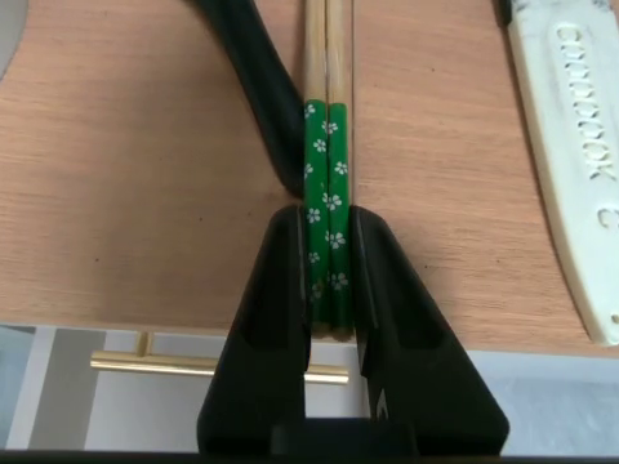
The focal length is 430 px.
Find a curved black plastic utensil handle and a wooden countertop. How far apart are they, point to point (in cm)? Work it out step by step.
Curved black plastic utensil handle: at (258, 89), depth ≈ 16.2 cm
Wooden countertop: at (116, 221), depth ≈ 15.2 cm
Offset in the image plane ≈ 7.1 cm
Depth offset = 16.2 - 15.2 = 1.0 cm
Straight-line distance = √(offset in the image plane² + depth offset²) = √(7.1² + 1.0²) = 7.2 cm
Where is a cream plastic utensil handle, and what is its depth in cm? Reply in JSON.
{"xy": [600, 168], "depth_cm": 17.5}
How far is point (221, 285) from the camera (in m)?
0.149
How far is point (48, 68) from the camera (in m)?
0.165
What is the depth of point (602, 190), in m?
0.171
